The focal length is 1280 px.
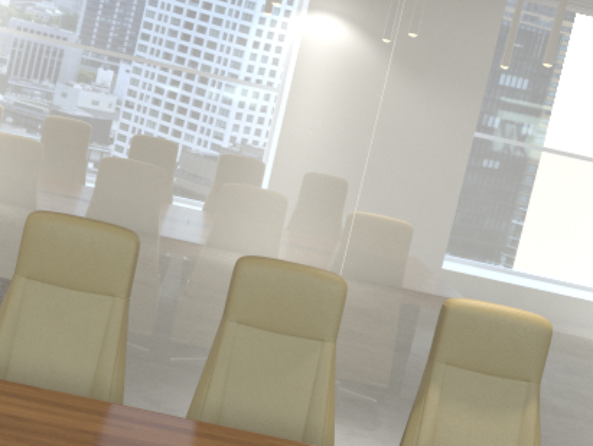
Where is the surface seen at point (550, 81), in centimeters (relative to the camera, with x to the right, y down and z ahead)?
(127, -71, 652)

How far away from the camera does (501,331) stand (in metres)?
4.88

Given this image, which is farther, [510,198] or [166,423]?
[510,198]

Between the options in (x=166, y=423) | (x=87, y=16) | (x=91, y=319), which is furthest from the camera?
(x=87, y=16)

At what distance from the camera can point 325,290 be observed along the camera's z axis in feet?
15.6

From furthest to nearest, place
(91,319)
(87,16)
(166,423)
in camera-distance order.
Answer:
(87,16) > (91,319) > (166,423)

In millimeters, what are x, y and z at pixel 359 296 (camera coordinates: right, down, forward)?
(323, 378, 6575)

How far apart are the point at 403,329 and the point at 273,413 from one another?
201cm

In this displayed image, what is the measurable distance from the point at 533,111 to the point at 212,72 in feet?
5.33

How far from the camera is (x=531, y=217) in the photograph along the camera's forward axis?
21.6 feet

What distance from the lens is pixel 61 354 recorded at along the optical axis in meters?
4.64

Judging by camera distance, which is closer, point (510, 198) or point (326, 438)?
point (326, 438)

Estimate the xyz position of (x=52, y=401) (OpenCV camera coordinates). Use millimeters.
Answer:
(-778, 571, 4038)

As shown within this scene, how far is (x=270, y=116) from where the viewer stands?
6441mm

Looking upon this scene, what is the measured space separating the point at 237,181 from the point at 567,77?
5.70 ft

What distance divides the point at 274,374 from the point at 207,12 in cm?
232

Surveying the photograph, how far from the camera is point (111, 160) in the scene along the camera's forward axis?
6.41 metres

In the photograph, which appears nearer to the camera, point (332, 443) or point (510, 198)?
point (332, 443)

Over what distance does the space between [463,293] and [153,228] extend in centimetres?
162

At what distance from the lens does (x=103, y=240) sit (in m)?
4.67

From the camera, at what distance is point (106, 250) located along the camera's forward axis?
15.3 ft

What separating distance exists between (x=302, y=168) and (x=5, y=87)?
60.7 inches

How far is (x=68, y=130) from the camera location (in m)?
6.38
